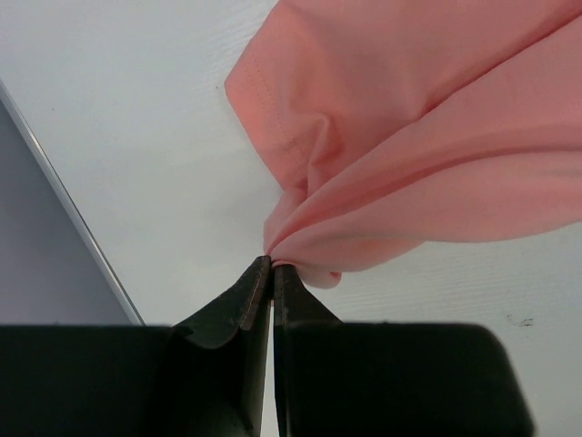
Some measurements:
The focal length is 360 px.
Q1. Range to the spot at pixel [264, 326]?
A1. About 8.4 centimeters

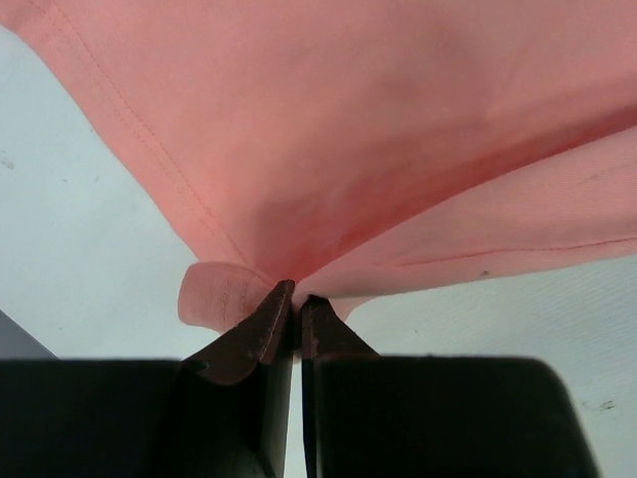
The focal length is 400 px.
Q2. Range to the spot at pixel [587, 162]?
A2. About 16.7 centimeters

